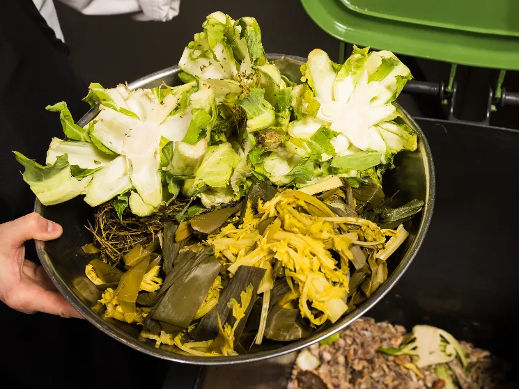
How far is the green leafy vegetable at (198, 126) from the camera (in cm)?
63.0
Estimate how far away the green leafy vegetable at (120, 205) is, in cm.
66.3
